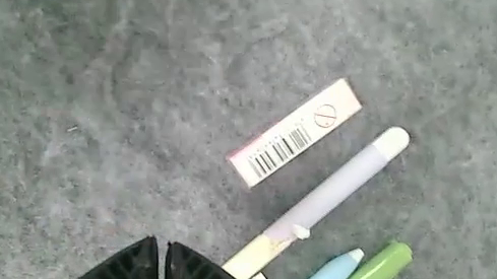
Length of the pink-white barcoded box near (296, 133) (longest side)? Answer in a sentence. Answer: Physically, the pink-white barcoded box near (296, 133) is about 2.3 in in length.
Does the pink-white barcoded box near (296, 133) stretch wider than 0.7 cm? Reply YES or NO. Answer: YES.
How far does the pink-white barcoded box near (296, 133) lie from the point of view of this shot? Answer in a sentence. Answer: The pink-white barcoded box near (296, 133) lies at roughly 7.7 in from the camera.
